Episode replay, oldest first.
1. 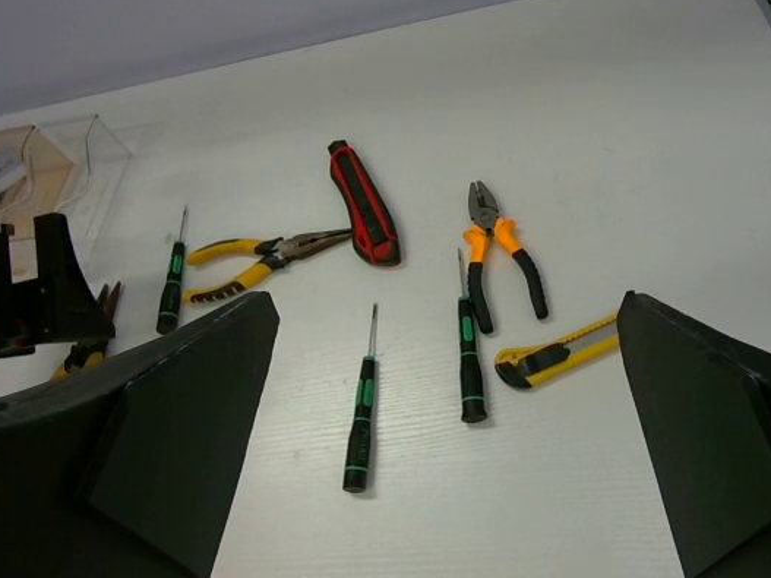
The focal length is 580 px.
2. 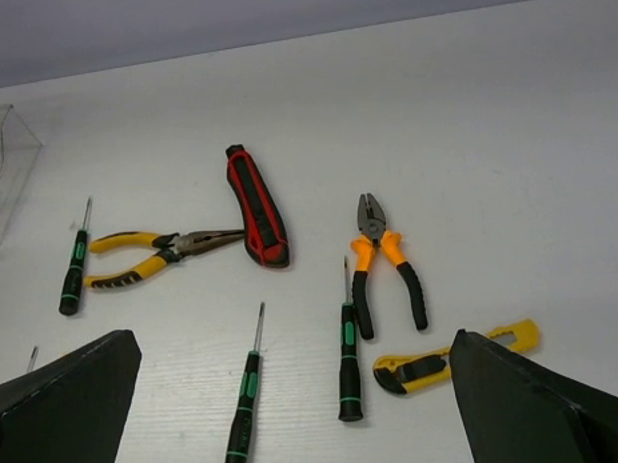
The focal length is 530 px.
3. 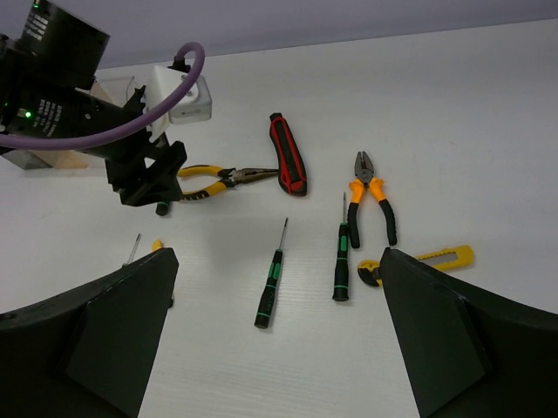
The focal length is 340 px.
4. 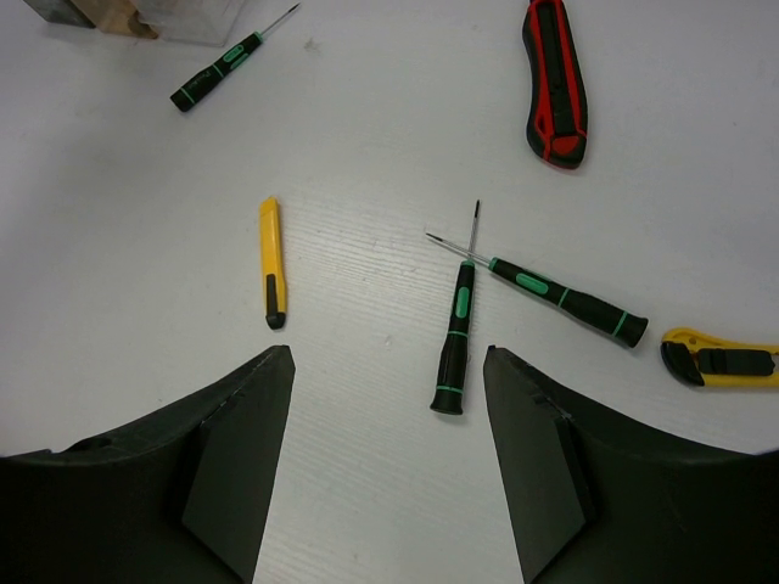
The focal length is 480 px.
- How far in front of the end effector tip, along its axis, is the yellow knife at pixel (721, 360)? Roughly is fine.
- roughly 6cm
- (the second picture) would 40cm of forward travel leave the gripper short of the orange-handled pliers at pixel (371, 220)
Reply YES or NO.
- NO
